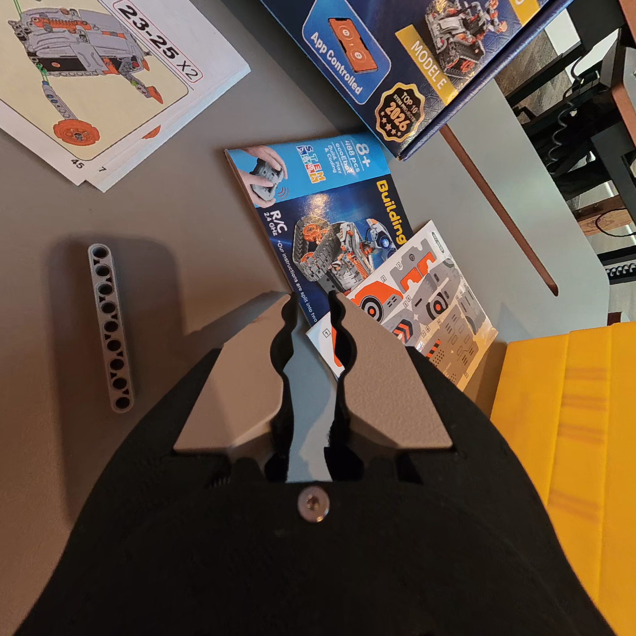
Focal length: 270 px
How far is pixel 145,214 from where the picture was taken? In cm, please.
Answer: 13.0 cm
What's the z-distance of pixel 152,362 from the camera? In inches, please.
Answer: 4.9 in
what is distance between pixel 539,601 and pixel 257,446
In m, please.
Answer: 0.057 m
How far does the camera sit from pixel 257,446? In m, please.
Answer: 0.068 m
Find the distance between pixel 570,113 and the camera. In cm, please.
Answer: 123.7 cm
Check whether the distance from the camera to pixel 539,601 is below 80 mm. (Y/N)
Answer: Y
